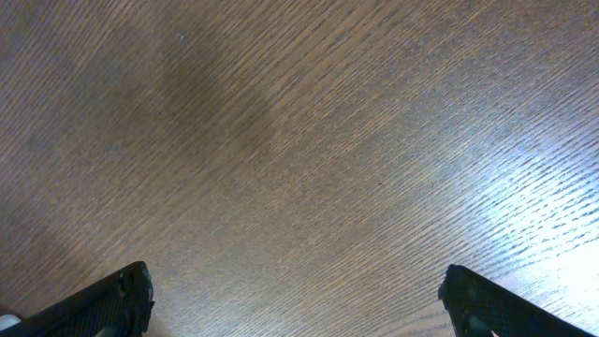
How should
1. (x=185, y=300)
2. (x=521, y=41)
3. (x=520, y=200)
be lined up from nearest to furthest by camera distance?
(x=521, y=41)
(x=520, y=200)
(x=185, y=300)

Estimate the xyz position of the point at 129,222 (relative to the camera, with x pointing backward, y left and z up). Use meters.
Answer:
(-0.203, 0.112, -0.037)

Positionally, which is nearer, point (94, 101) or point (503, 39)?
point (503, 39)

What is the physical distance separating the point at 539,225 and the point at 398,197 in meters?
0.085

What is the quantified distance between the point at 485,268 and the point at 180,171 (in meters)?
0.200

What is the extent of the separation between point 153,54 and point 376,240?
17.3cm

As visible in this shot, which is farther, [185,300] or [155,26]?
[185,300]

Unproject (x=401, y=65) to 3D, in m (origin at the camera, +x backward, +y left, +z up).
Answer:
(-0.163, -0.057, 0.055)

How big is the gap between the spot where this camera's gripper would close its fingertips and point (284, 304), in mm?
128

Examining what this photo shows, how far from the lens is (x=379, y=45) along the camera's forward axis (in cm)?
16.2

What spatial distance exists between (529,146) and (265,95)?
0.494 ft

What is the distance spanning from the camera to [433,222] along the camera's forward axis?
183 millimetres

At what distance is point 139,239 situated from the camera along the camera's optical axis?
20.5cm

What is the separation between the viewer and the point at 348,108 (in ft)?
0.562

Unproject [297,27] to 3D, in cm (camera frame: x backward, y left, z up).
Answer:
(-16.3, 0.0, 7.5)

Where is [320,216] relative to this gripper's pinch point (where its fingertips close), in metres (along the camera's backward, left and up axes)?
(-0.094, -0.015, 0.004)

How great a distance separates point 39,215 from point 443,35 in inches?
11.00

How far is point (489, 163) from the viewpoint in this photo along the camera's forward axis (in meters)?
0.172

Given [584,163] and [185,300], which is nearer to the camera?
[584,163]

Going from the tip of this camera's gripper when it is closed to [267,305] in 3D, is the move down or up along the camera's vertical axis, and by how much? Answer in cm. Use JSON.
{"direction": "down", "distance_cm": 6.1}

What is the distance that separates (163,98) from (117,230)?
3.85 inches

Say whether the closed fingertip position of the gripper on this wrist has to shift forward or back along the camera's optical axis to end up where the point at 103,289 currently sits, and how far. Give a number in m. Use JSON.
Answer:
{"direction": "back", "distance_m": 0.022}

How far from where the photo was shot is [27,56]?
0.181 metres

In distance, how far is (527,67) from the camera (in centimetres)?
15.8

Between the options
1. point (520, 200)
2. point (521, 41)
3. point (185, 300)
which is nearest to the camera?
point (521, 41)

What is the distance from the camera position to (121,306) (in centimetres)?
7.9

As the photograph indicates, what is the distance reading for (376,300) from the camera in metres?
0.200
